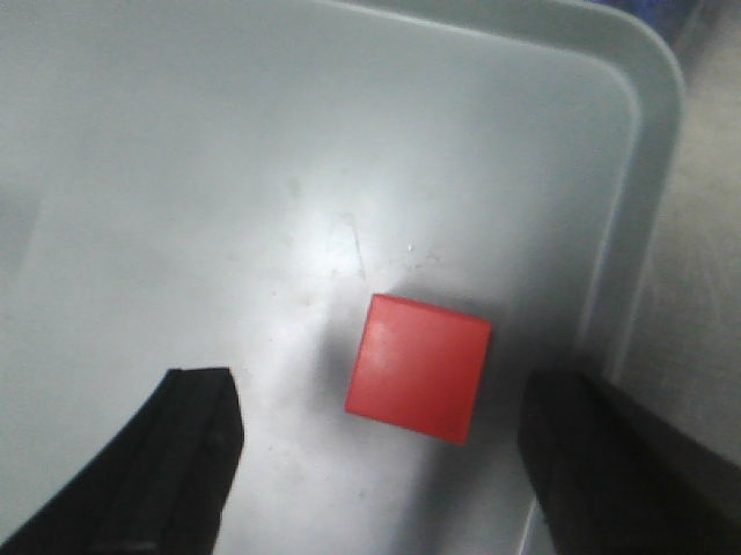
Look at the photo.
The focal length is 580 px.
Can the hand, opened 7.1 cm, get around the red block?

yes

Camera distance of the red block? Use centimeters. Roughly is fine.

16

